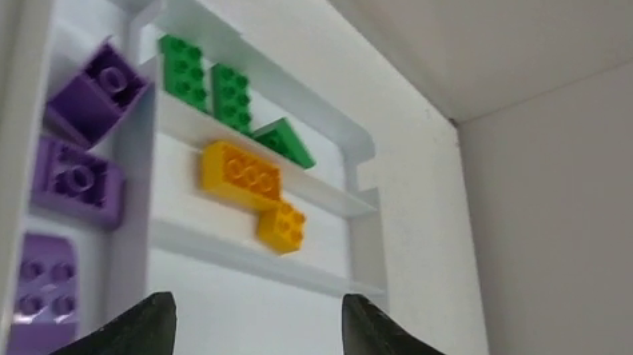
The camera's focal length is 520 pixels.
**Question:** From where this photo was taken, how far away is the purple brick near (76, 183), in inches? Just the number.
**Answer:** 10.7

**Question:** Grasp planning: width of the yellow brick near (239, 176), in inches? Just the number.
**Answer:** 1.5

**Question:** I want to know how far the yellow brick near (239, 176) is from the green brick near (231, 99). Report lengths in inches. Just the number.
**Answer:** 2.9

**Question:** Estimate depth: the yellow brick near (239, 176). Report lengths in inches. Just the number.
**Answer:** 14.2

